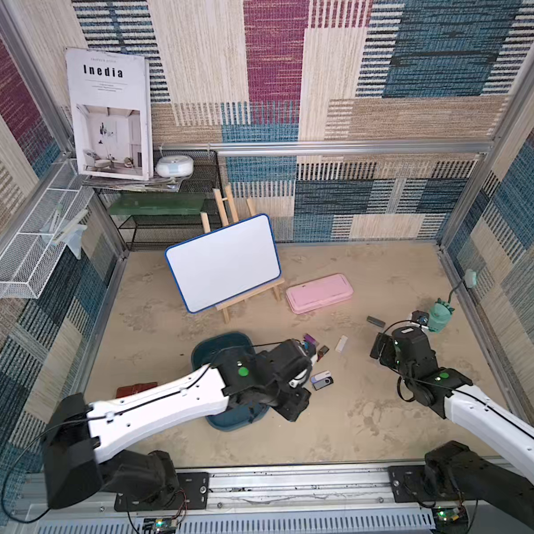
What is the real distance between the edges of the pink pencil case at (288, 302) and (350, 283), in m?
0.214
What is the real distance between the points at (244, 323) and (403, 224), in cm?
67.7
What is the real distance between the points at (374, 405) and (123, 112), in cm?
94.7
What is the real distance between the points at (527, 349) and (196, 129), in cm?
105.7
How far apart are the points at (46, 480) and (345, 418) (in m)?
0.642
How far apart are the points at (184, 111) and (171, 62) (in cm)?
11.5
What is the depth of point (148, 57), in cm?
78.3
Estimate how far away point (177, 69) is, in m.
0.806
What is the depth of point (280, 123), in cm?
92.0
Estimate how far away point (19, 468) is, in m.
0.753
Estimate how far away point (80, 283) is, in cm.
101.8
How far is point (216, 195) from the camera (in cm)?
86.6
